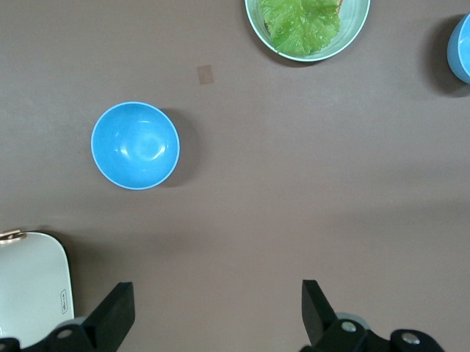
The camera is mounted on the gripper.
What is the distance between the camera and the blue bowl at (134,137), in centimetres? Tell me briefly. The blue bowl at (134,137) lies at roughly 47 centimetres from the camera.
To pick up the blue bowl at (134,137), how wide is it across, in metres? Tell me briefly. The blue bowl at (134,137) has a width of 0.13 metres.
